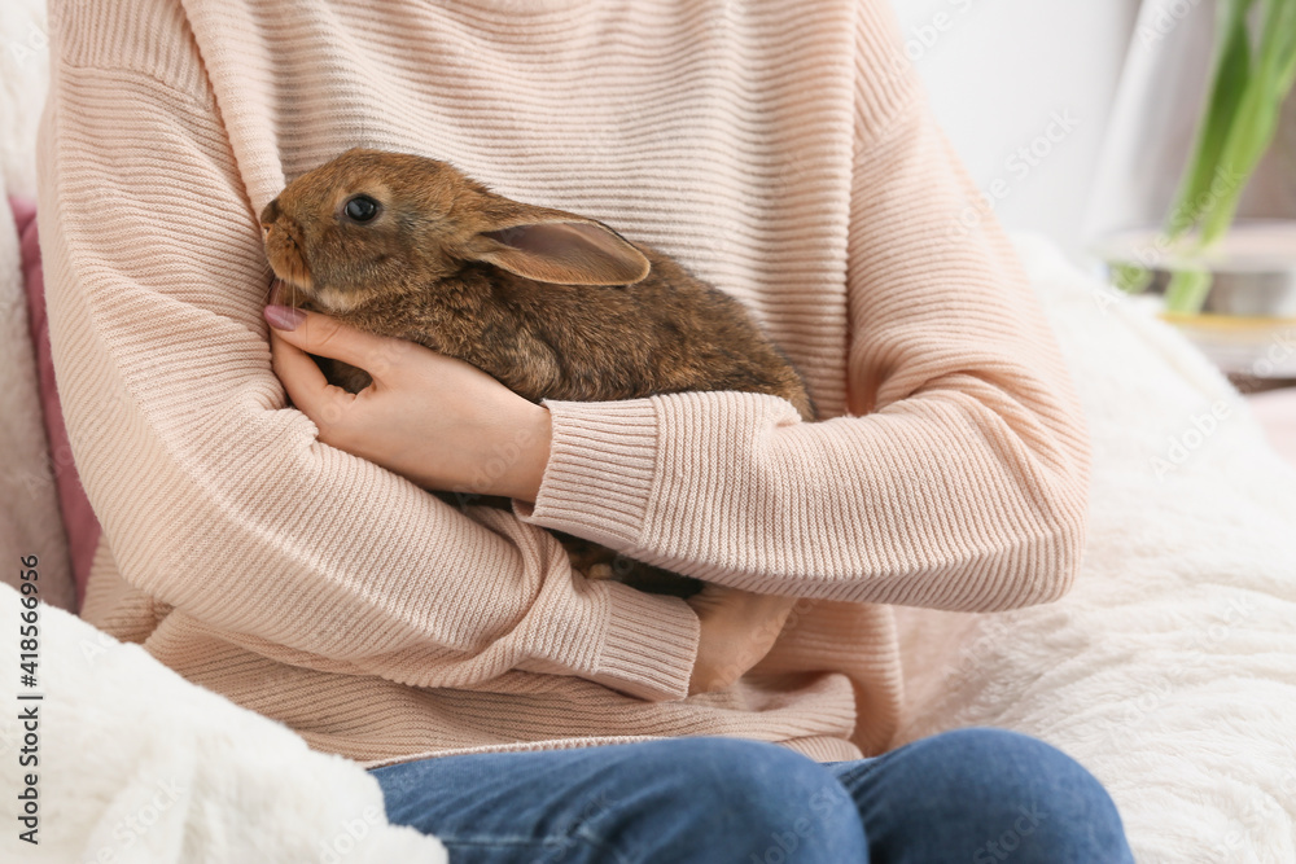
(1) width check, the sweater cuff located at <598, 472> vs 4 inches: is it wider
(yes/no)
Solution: no
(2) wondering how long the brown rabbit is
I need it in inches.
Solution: 11.8 inches
